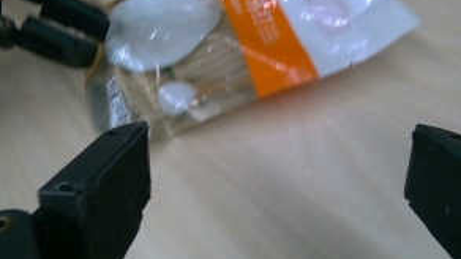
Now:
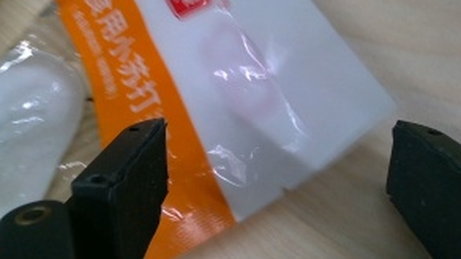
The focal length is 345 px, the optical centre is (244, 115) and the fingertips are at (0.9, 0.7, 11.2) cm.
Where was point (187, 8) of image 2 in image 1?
out of view
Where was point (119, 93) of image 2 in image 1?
[244, 14]
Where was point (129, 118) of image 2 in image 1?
[250, 27]
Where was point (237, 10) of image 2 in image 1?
out of view
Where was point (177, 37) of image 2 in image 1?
out of view
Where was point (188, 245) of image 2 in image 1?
[289, 84]
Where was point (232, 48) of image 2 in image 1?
[325, 0]
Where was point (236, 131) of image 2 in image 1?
[323, 39]
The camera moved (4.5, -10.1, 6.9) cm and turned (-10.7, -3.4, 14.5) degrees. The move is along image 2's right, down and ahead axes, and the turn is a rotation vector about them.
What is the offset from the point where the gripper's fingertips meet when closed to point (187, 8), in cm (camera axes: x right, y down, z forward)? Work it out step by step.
Match in image 1: out of view, so can't triangulate
Estimated depth ≈ 14.5 cm
Right of the camera = (x - centre x) · depth / focal length = (187 - 244) · 14.5 / 345 = -2.4 cm
Down from the camera = (y - centre y) · depth / focal length = (8 - 115) · 14.5 / 345 = -4.5 cm
Offset = (right, down, depth) - fingertips = (-2.4, -4.5, 14.5) - (0.9, 0.7, 11.2) = (-3.3, -5.2, 3.3) cm
Between the fingers? no
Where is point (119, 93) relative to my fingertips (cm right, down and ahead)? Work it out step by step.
Match in image 1: (244, 14)
Lens distortion: small
With the camera's turn undone = (244, 14) rotated by (10.7, 3.4, -14.5) degrees = (229, -59)
Shift in y = -59 - 93 = -152 px
Pixels from centre = -59 - 115 = -174 px
Depth = (focal length · move down - pixels from centre · move ahead) / shift = (345 · (-10.1) - (-174) · 6.9) / (-152) = (-3484.5 - (-1200.6)) / (-152) = -2283.9 / (-152) = 15.0 cm
Right of the camera = (x - centre x) · depth / focal length = (119 - 244) · 15.0 / 345 = -5.4 cm
Down from the camera = (y - centre y) · depth / focal length = (93 - 115) · 15.0 / 345 = -1.0 cm
Offset = (right, down, depth) - fingertips = (-5.4, -1.0, 15.0) - (0.9, 0.7, 11.2) = (-6.3, -1.7, 3.8) cm
Between the fingers? no
